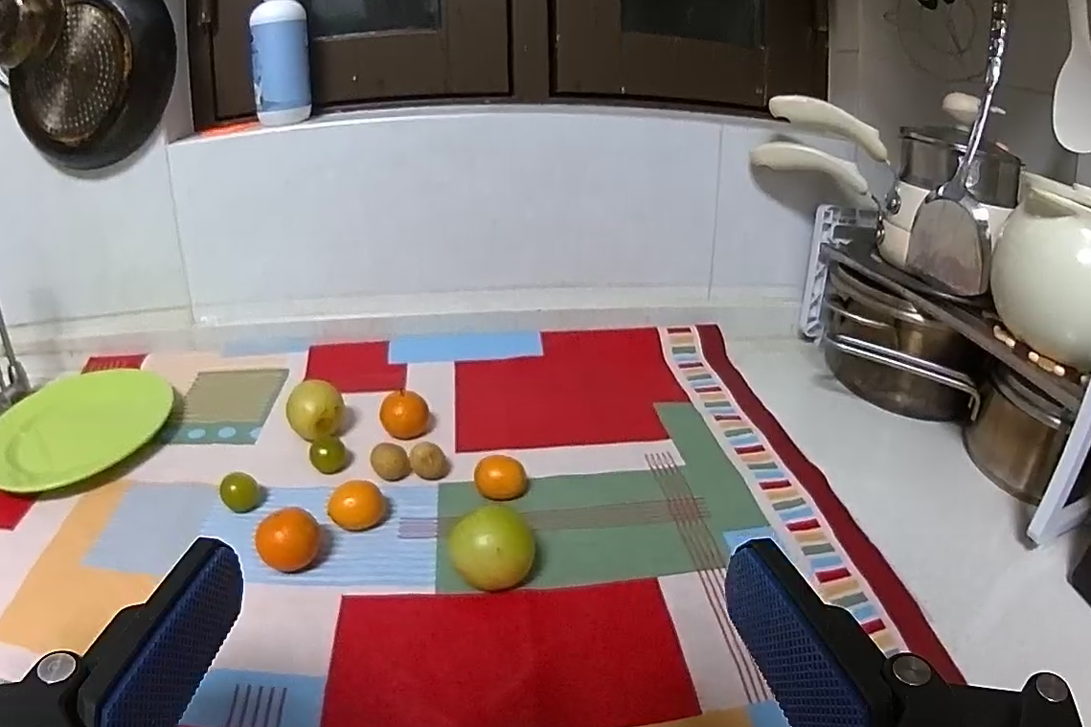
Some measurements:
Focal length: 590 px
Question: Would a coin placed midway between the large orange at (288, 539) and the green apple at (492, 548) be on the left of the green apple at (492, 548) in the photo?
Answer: Yes

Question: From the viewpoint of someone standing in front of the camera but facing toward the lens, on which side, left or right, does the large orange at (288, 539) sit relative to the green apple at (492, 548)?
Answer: Right

